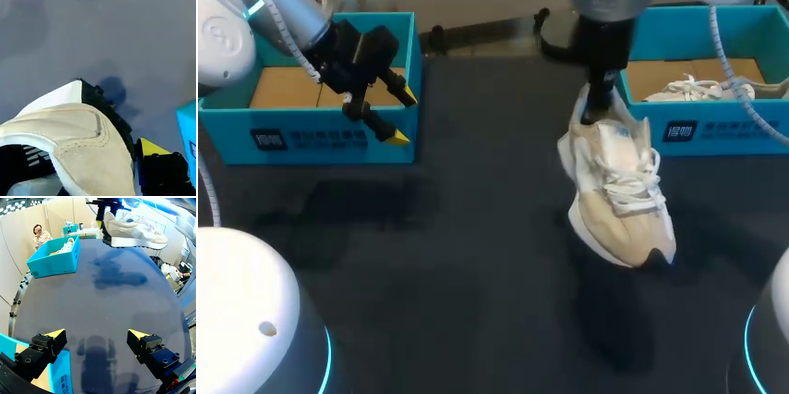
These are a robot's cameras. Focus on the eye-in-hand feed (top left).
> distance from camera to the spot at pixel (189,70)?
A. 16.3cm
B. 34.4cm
B
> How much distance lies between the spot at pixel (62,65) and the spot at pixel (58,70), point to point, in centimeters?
1.6cm.
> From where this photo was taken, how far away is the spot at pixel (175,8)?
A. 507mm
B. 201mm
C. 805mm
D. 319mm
D
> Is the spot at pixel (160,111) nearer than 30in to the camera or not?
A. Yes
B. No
A
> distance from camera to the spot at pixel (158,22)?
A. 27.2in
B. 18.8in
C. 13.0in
C
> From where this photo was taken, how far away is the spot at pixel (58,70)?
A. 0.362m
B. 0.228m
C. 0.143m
A
